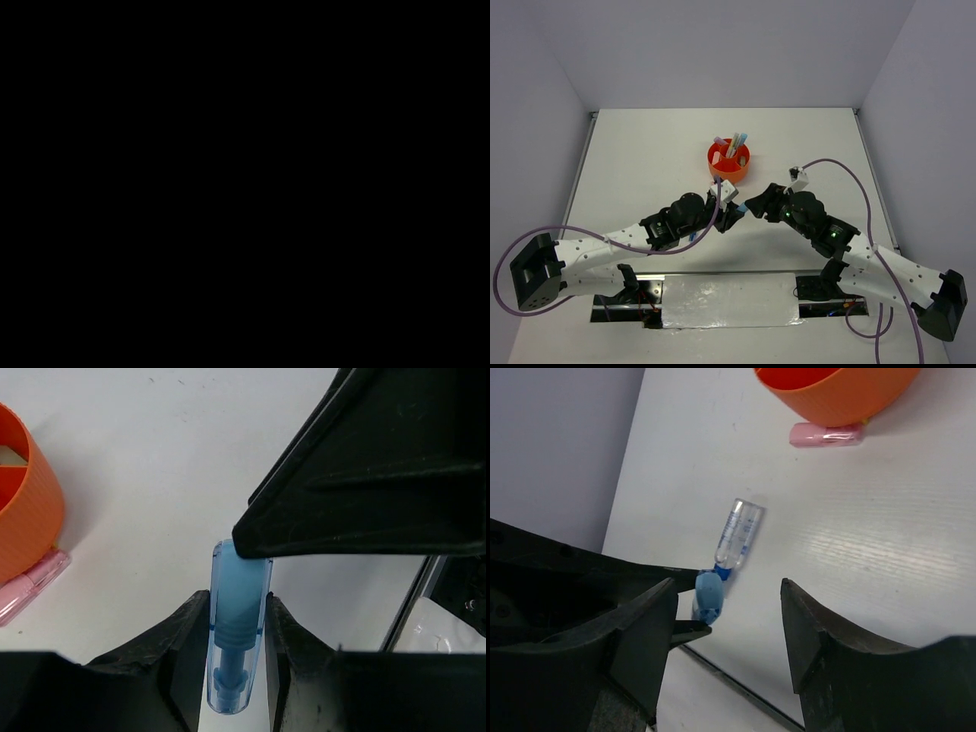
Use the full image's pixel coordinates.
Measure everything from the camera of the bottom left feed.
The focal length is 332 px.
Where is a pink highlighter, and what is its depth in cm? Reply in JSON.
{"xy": [27, 588], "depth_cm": 29.0}
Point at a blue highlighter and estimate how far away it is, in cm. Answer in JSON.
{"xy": [239, 584], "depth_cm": 14.2}
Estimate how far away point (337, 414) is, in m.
0.097
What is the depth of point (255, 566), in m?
0.141
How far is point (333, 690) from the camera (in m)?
0.037
